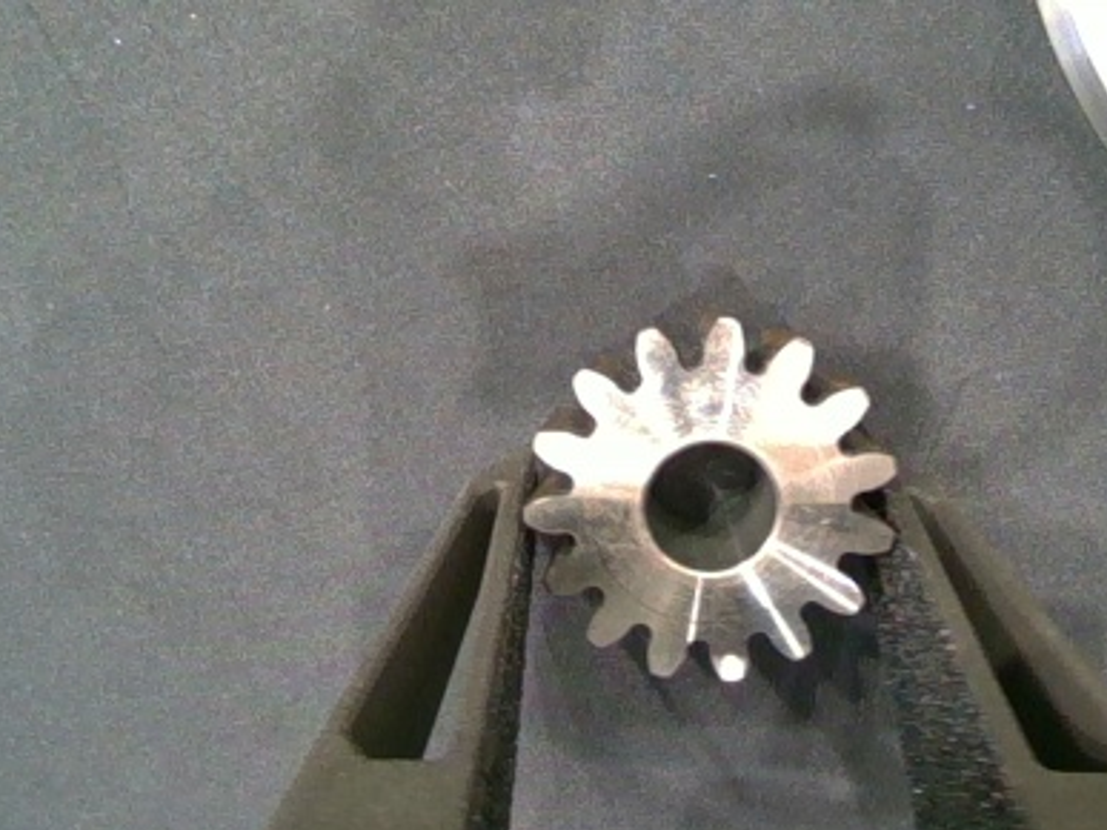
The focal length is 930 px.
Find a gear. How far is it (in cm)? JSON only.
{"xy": [710, 519], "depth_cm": 11.4}
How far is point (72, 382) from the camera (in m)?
0.128
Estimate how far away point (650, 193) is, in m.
0.120
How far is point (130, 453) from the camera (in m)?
0.131
